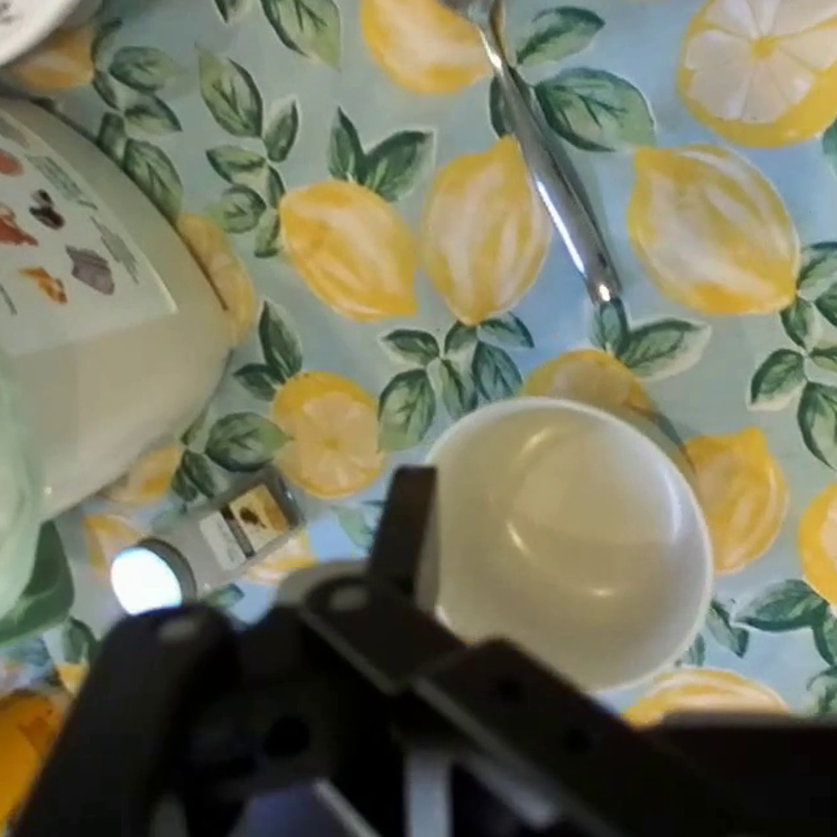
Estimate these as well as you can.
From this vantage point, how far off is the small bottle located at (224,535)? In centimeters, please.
50.7

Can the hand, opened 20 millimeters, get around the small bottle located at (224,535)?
no

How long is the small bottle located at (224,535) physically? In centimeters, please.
10.8

